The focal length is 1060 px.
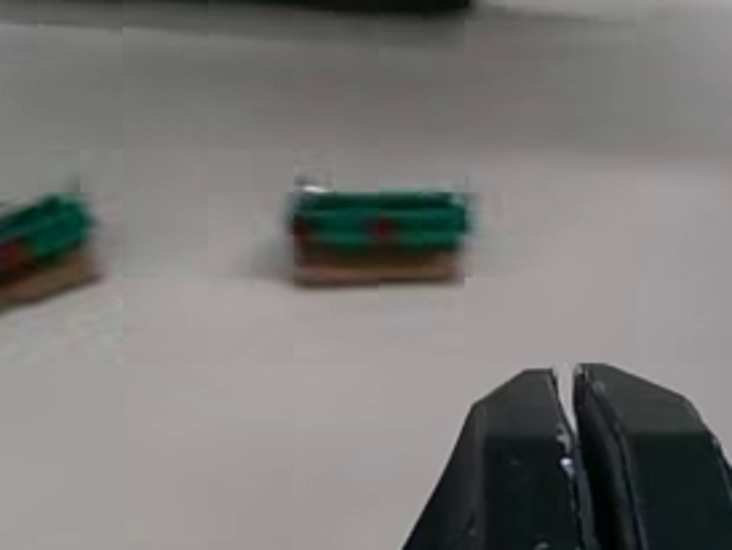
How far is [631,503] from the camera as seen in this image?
7.0 centimetres

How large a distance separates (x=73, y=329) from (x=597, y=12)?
20.9 centimetres

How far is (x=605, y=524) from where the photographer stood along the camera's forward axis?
0.071 m

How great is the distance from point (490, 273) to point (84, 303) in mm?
105

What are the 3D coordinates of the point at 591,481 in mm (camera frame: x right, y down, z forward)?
(17, 15, 76)

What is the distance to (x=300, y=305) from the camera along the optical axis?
275mm

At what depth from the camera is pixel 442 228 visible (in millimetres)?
277

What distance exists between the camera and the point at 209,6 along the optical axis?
1.174ft

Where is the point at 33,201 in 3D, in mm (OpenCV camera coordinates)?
(-83, -18, 275)

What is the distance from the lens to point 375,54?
34.4cm

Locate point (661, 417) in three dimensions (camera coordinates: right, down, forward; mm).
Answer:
(22, 11, 76)

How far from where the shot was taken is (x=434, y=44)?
34.9 centimetres

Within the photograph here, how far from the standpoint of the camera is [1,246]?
0.269 meters

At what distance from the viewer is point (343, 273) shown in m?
0.279
